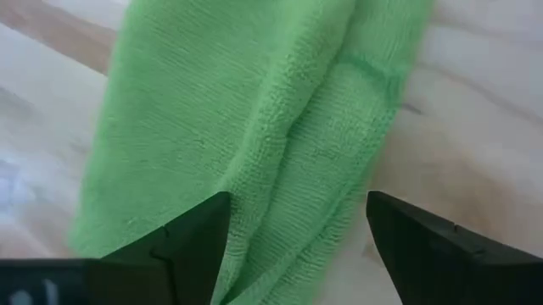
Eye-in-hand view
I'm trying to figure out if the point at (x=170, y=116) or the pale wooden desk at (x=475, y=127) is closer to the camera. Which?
the pale wooden desk at (x=475, y=127)
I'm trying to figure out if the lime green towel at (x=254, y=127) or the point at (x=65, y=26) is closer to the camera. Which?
the lime green towel at (x=254, y=127)
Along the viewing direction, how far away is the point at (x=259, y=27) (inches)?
5 in
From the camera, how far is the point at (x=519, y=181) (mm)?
102 mm
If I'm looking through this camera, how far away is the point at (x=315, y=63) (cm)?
11 cm
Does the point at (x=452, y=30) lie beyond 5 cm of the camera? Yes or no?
yes
